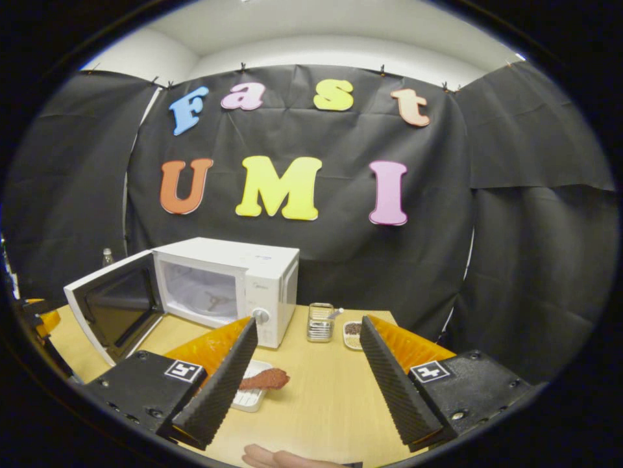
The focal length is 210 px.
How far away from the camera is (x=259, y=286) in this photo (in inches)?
17.53

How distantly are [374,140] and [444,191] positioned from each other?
1.343 feet

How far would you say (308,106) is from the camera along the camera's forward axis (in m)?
0.82

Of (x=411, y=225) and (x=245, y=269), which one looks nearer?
(x=245, y=269)

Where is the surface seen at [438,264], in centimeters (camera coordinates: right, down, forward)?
(57.6, 15.4, 80.7)

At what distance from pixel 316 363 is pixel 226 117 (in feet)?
3.88

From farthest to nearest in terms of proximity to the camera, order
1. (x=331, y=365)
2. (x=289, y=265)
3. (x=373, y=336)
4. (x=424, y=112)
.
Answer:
1. (x=424, y=112)
2. (x=289, y=265)
3. (x=331, y=365)
4. (x=373, y=336)

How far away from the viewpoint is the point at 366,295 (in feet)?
2.80

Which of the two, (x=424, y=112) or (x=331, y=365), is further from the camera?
(x=424, y=112)

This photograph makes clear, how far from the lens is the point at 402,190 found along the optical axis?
2.648 feet

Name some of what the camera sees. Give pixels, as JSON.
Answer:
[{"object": "white dish", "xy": [246, 398]}]

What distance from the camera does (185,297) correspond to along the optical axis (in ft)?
2.00

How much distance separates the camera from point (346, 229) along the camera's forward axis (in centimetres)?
84.3

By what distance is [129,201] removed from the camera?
785 mm

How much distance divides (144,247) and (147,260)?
1.692 ft

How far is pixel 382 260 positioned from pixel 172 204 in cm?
100.5

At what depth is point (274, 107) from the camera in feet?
2.73

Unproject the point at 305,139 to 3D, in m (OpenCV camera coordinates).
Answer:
(-0.024, -0.477, 0.839)
